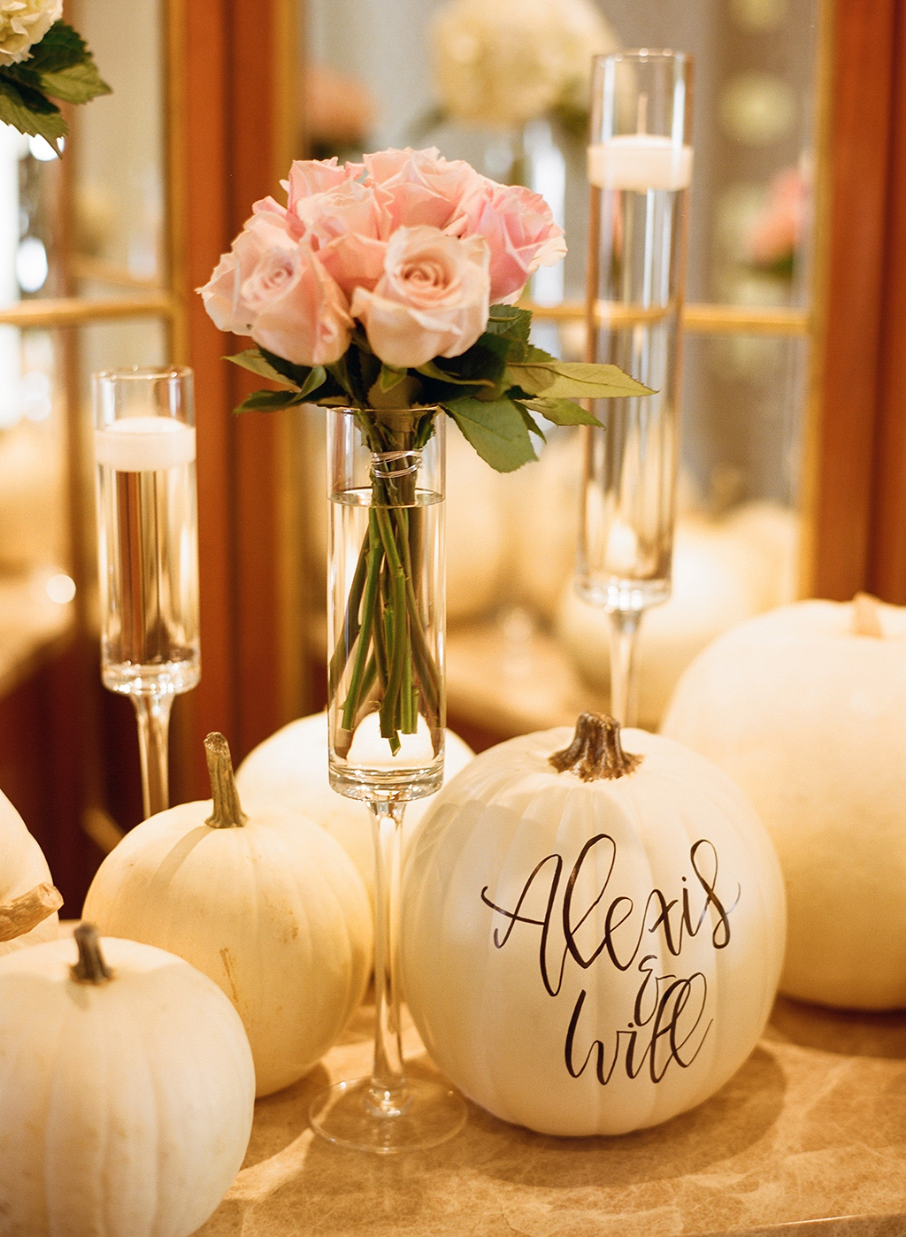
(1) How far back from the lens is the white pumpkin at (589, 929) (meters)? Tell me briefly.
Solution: The camera sees the white pumpkin at (589, 929) at a depth of 1.243 meters.
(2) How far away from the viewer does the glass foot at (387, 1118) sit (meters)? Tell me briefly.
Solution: Looking through the camera, the glass foot at (387, 1118) is about 1.317 meters away.
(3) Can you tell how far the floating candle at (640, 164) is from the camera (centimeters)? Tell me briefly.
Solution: In this image, the depth of the floating candle at (640, 164) is roughly 146.2 centimeters.
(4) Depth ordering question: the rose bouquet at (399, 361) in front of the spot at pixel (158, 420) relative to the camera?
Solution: yes
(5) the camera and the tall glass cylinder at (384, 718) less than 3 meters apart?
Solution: yes
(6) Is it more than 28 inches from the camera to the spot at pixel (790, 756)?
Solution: yes
